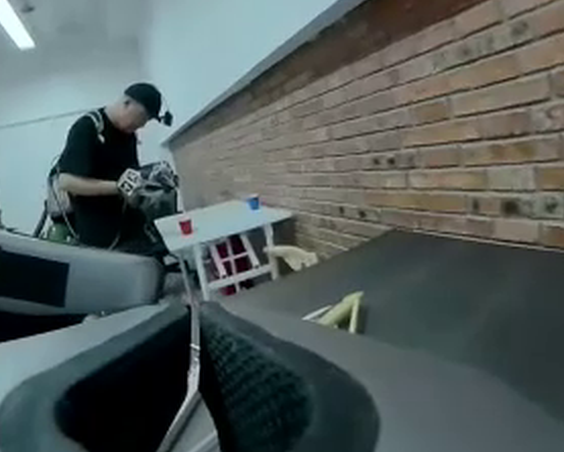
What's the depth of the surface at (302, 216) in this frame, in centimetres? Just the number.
147.9
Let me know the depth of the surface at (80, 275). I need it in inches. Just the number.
4.7
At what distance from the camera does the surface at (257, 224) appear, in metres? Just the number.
1.445
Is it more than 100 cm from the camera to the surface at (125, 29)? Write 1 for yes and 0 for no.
1
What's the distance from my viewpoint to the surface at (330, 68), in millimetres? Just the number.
996
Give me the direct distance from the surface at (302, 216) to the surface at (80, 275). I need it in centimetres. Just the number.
137.2
